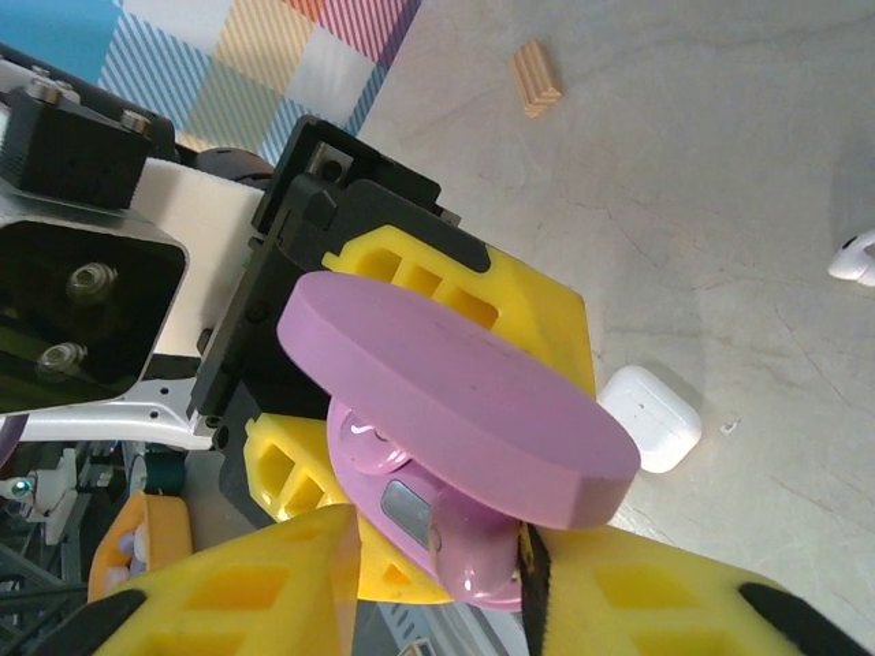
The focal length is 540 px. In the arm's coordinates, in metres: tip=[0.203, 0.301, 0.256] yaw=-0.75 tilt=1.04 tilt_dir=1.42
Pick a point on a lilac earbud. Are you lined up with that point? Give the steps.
Lilac earbud: at (472, 539)
Spot straight below the gripper: (443, 532)
Gap right in the image ≈ 0.005 m
Gap up in the image ≈ -0.001 m
Image right, in the arm's axes = (cos(yaw), sin(yaw)) = (cos(-0.75), sin(-0.75)) = (0.732, -0.682)
Image up, in the arm's axes = (-sin(yaw), cos(yaw)) = (0.682, 0.732)
Move = gap right * image right + gap up * image up = 0.005 * (0.732, -0.682) + (-0.001) * (0.682, 0.732) = (0.003, -0.004) m
Target = tip + move = (0.203, 0.301) + (0.003, -0.004) = (0.206, 0.297) m
Length of the move = sqrt(0.003^2 + (-0.004)^2) = 0.005 m
Lined up (within 0.02 m)? 0.005 < 0.02, so yes
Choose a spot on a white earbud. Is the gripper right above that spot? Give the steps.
White earbud: at (852, 263)
Spot straight below the gripper: (443, 532)
Gap right in the image ≈ 0.051 m
Gap up in the image ≈ 0.113 m
Image right, in the arm's axes = (cos(yaw), sin(yaw)) = (cos(-0.75), sin(-0.75)) = (0.732, -0.682)
Image up, in the arm's axes = (-sin(yaw), cos(yaw)) = (0.682, 0.732)
Move = gap right * image right + gap up * image up = 0.051 * (0.732, -0.682) + 0.113 * (0.682, 0.732) = (0.114, 0.048) m
Target = tip + move = (0.203, 0.301) + (0.114, 0.048) = (0.317, 0.349) m
Length of the move = sqrt(0.114^2 + 0.048^2) = 0.124 m
Lined up (within 0.02 m)? 0.124 >= 0.02, so no
